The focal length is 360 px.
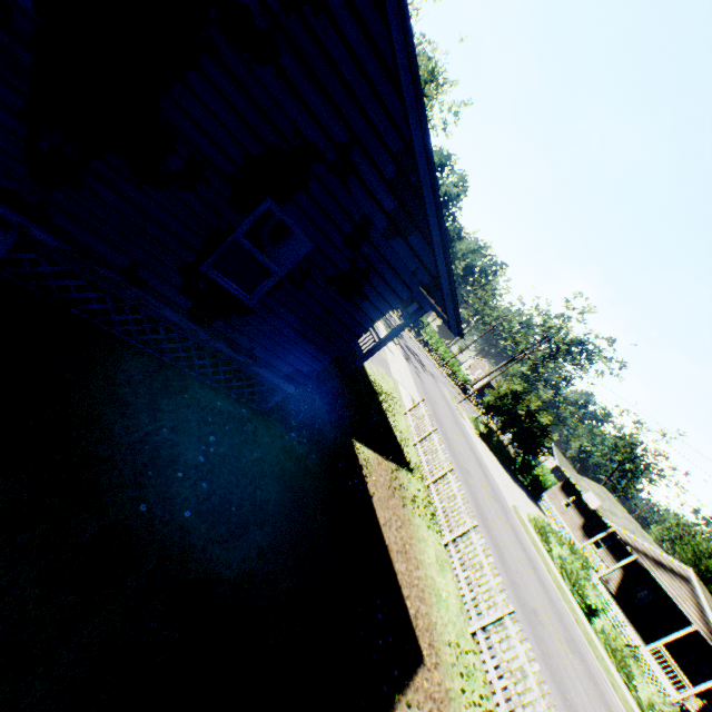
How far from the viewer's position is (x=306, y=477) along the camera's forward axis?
25.4 ft

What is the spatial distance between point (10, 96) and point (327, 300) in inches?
183

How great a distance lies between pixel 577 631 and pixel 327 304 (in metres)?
21.2

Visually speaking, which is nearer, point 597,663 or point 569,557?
point 597,663

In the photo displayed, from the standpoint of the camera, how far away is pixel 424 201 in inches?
216

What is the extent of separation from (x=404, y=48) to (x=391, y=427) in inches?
494

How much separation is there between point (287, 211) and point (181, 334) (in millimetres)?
2888

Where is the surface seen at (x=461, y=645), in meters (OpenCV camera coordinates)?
(2.43, 6.71, 8.24)

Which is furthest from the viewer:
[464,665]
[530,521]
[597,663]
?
[530,521]

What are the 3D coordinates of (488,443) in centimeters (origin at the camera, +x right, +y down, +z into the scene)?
(1466, 963, 3925)

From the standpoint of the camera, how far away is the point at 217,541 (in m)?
4.99

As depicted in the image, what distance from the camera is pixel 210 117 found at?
4.55 m

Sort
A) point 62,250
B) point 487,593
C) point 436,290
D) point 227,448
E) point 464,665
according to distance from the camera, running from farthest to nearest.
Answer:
point 487,593
point 464,665
point 436,290
point 227,448
point 62,250

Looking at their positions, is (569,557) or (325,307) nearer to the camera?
(325,307)

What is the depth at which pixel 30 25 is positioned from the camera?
12.1ft

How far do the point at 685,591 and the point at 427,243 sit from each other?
33147 mm

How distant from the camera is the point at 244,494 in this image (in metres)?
5.98

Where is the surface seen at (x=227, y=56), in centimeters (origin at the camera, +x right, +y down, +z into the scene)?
(-153, -357, 424)

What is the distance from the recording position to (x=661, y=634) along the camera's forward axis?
27219mm

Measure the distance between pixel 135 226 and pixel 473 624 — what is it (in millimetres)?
11251

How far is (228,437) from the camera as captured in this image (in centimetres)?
659

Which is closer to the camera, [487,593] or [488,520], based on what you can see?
[487,593]

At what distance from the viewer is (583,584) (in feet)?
69.8
